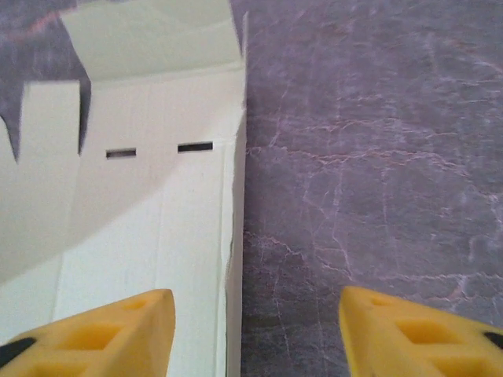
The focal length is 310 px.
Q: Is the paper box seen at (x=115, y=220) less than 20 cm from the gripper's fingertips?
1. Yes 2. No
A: 1
